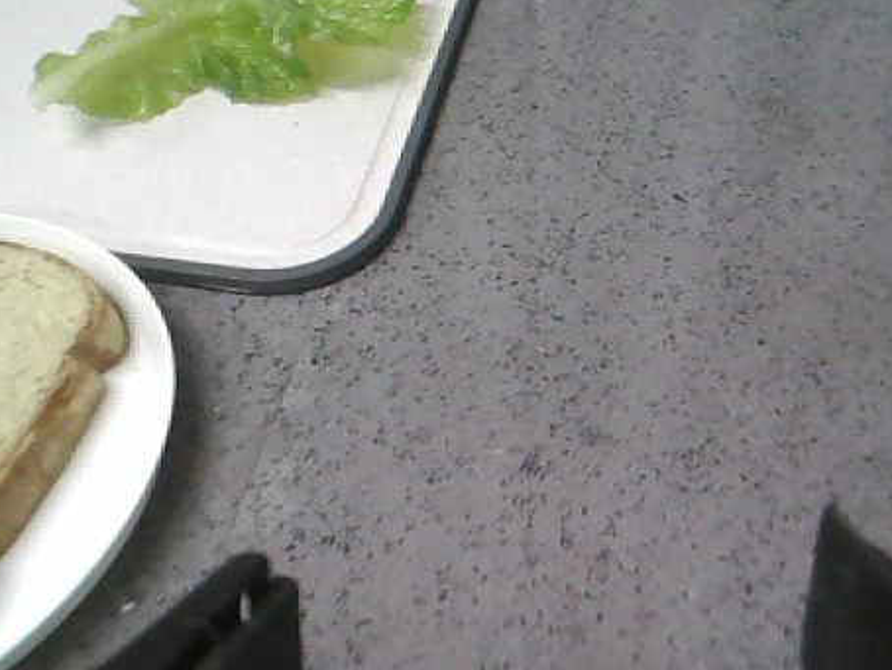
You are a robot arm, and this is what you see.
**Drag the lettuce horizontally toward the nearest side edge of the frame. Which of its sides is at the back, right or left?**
Right

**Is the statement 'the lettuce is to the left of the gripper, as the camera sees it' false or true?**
True

